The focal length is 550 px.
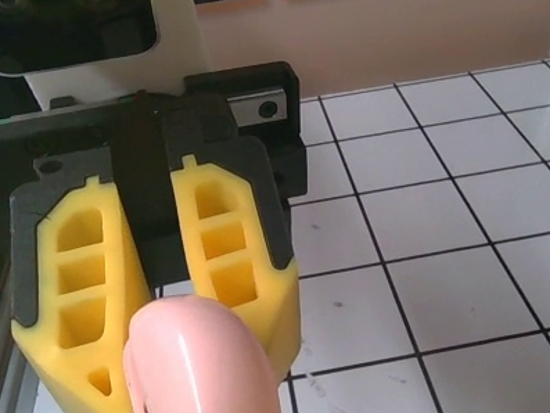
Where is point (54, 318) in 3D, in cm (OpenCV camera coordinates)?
(-4.9, 2.5, 12.0)

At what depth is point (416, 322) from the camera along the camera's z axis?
1.418ft

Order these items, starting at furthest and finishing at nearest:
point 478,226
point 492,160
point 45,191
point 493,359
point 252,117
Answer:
1. point 492,160
2. point 478,226
3. point 493,359
4. point 252,117
5. point 45,191

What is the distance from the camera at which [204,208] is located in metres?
0.142

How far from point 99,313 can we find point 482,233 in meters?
0.441

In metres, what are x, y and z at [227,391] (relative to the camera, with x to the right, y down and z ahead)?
(-0.008, 0.031, 0.089)

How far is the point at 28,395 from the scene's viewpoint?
1.377 feet

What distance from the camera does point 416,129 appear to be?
63.8 centimetres

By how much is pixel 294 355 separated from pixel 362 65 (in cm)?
69.8

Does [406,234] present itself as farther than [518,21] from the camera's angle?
No

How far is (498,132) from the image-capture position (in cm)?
61.8

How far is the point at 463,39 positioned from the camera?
778 millimetres

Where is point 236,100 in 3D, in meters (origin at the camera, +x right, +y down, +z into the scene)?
(-0.013, -0.035, 0.186)

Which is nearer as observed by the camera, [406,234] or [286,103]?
[286,103]

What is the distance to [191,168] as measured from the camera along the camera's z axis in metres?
0.144

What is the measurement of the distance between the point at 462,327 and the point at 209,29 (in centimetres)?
49.4

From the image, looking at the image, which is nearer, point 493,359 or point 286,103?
point 286,103

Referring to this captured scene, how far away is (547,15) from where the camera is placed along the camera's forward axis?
2.545ft

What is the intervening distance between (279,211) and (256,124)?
0.210 ft

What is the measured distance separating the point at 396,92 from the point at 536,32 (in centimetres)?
25.3

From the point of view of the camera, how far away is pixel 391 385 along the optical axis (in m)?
0.391

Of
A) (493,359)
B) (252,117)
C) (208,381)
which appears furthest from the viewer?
(493,359)

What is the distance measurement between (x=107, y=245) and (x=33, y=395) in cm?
35.3
